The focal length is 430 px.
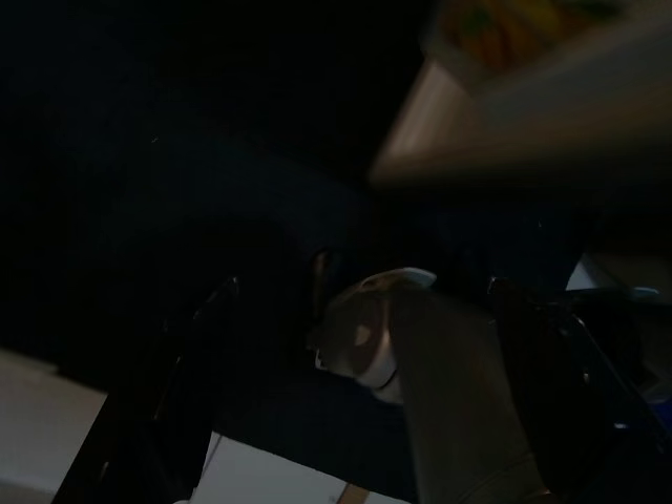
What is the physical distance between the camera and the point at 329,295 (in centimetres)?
65.3

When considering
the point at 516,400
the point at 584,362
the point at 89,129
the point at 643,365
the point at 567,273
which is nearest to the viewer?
the point at 584,362

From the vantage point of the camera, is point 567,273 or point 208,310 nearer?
point 208,310

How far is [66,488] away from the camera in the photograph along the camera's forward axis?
2.41 inches

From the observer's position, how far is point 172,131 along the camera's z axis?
576 mm

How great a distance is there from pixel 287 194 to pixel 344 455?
433 millimetres

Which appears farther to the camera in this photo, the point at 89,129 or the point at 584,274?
the point at 584,274

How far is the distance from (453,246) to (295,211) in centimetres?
26.9

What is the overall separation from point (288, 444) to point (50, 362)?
0.354 metres

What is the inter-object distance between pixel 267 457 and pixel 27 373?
1.150 ft

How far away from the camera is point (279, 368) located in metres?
0.647

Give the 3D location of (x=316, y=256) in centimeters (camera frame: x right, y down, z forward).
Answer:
(-3.5, 0.9, 64.6)

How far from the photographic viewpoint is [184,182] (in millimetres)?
587

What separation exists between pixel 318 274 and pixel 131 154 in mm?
305

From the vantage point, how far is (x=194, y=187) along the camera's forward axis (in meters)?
0.591

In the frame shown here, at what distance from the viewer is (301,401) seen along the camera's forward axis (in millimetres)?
664

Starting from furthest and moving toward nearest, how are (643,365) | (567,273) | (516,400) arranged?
(567,273) → (643,365) → (516,400)

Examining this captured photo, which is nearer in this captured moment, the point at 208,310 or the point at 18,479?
the point at 208,310

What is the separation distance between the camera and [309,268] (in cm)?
64.6

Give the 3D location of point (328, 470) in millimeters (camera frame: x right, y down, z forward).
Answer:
(-19, 359, 696)

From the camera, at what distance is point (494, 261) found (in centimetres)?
73.7

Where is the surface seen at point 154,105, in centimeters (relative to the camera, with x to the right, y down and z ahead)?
(-24.5, -19.3, 56.6)

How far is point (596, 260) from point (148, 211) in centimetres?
77.0
